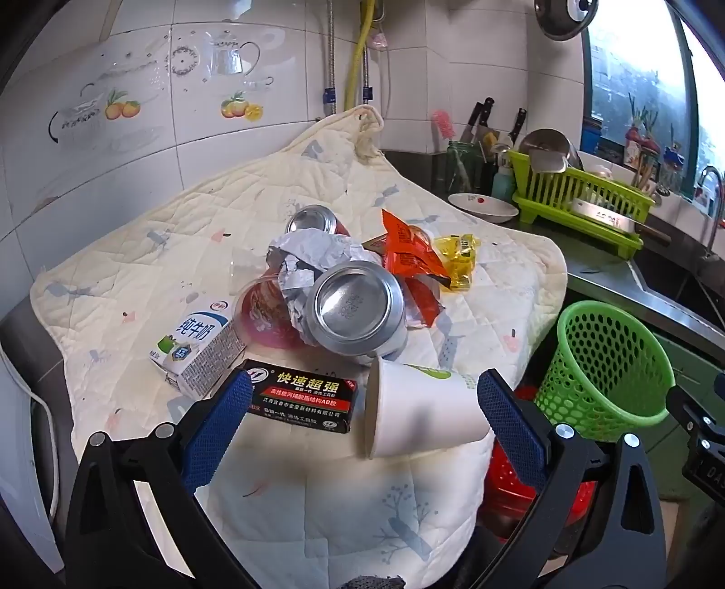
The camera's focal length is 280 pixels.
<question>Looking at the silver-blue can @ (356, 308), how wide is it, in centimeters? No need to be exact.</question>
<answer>approx. 7cm</answer>
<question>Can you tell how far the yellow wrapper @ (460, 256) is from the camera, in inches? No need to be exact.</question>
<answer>approx. 14in</answer>
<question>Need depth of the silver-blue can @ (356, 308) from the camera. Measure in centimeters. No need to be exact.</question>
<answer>approx. 18cm</answer>
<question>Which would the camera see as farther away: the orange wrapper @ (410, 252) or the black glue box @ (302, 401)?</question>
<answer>the orange wrapper</answer>
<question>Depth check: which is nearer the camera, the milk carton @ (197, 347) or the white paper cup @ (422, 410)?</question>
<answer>the white paper cup</answer>
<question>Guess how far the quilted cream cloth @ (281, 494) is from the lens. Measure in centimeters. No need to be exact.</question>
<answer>approx. 16cm</answer>
